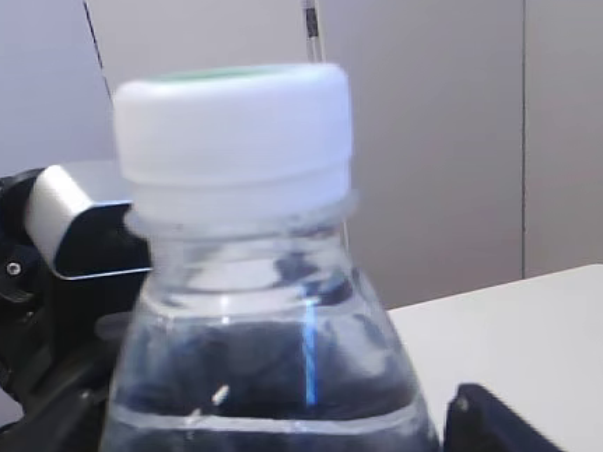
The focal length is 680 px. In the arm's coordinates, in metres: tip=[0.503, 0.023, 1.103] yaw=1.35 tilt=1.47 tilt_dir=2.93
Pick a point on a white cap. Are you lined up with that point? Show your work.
White cap: pixel (234, 125)
Going straight down, the gripper lands at: (268, 407)
Error right in the image ~ 0.001 m
Error up in the image ~ -0.001 m
Image right, in the arm's axes = (cos(yaw), sin(yaw)) = (cos(1.35), sin(1.35)) = (0.219, 0.976)
Image up, in the arm's axes = (-sin(yaw), cos(yaw)) = (-0.976, 0.219)
Move = error right * image right + error up * image up = 0.001 * (0.219, 0.976) + (-0.001) * (-0.976, 0.219) = (0.001, 0.001) m
Target = tip + move = (0.503, 0.023) + (0.001, 0.001) = (0.504, 0.024) m
Distance to move = sqrt(0.001**2 + 0.001**2) = 0.001 m
Lined up (within 0.02 m)? 0.001 < 0.02, so yes
